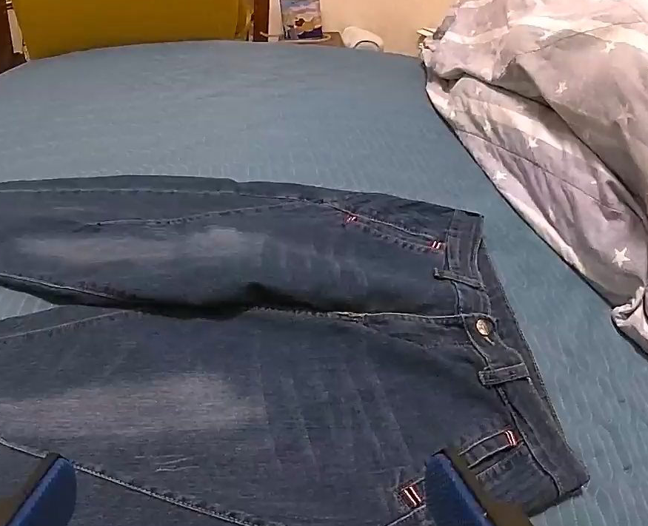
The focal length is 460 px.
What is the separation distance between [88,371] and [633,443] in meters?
0.555

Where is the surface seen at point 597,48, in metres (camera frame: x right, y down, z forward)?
(0.405, -0.324, 0.525)

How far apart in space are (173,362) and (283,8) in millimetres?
1976

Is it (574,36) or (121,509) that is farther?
(574,36)

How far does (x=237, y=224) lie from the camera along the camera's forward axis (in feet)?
1.764

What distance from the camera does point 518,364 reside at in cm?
40.8

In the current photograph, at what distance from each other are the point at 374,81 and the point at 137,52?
2.512ft

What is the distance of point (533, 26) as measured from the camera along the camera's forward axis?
672mm

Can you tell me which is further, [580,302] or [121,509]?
[580,302]

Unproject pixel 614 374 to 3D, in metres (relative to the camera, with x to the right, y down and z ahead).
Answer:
(0.352, 0.114, 0.454)

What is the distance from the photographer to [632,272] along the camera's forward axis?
1.656 feet

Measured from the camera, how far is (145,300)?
0.416 m

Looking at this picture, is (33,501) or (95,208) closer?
(33,501)

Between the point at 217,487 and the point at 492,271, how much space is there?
410mm

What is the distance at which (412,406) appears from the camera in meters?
0.367

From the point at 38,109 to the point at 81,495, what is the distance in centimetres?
96.0

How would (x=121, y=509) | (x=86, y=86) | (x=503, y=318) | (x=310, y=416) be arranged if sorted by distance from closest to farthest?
(x=121, y=509)
(x=310, y=416)
(x=503, y=318)
(x=86, y=86)

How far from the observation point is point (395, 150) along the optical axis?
811 mm

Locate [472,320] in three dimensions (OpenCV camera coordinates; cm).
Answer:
(15.3, 5.5, 44.9)

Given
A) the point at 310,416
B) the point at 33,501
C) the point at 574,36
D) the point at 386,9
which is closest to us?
the point at 33,501

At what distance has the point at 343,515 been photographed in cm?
28.7

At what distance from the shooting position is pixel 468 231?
586 mm

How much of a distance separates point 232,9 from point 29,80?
2.489 feet
